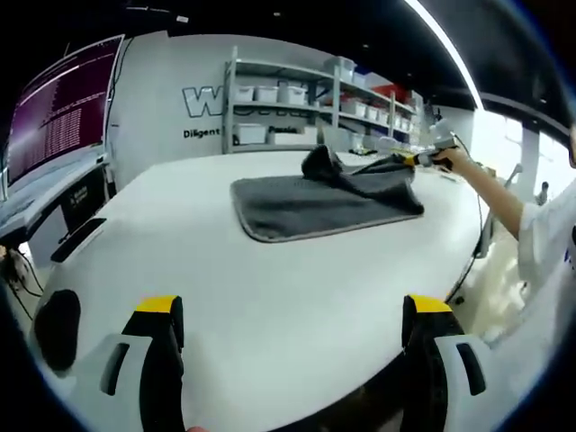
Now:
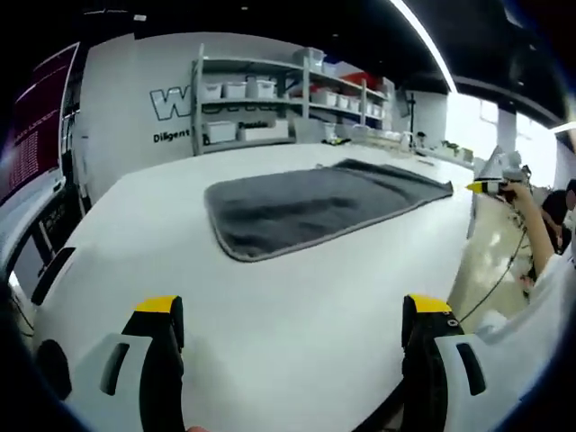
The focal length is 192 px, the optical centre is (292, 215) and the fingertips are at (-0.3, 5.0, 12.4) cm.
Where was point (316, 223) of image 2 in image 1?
[333, 217]
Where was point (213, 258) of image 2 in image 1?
[234, 239]
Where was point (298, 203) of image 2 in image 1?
[319, 200]
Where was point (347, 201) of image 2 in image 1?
[365, 202]
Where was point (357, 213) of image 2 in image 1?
[373, 213]
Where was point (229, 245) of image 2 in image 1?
[250, 227]
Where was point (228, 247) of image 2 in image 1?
[249, 229]
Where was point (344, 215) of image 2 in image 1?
[360, 213]
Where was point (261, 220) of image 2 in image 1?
[282, 211]
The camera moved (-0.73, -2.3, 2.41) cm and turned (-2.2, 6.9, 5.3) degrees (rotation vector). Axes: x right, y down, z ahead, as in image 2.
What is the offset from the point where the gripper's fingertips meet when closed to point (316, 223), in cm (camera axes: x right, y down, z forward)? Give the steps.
In image 1: (333, 217)
Lens distortion: small
Without the rotation = (333, 217) rotated by (2.2, -6.9, -5.3) degrees = (309, 207)
Shift in y = 207 - 223 = -16 px
Pixels from centre = 207 - 215 = -8 px
Depth = (focal length * move down - pixels from centre * move ahead) / shift = (192 * (-2.3) - (-8) * 2.41) / (-16) = (-441.6 - (-19.28)) / (-16) = -422.32 / (-16) = 26.4 cm
Right of the camera = (x - centre x) * depth / focal length = (316 - 292) * 26.4 / 192 = 3.3 cm
Down from the camera = (y - centre y) * depth / focal length = (223 - 215) * 26.4 / 192 = 1.1 cm
From the fingertips = (right, down, depth) - fingertips = (3.3, 1.1, 26.4) - (-0.3, 5.0, 12.4) = (3.6, -3.9, 14.0) cm
Would the fingertips close on that exact spot? no
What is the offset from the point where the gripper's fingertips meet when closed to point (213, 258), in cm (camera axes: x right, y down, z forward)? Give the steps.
In image 1: (234, 239)
Lens distortion: too large to triangulate
Depth by eye: about 20.8 cm
Right of the camera: about -9.2 cm
Down from the camera: about 5.0 cm
From the fingertips = (right, down, depth) - fingertips = (-9.2, 5.0, 20.8) - (-0.3, 5.0, 12.4) = (-8.9, 0.0, 8.4) cm
Would the fingertips close on that exact spot? no
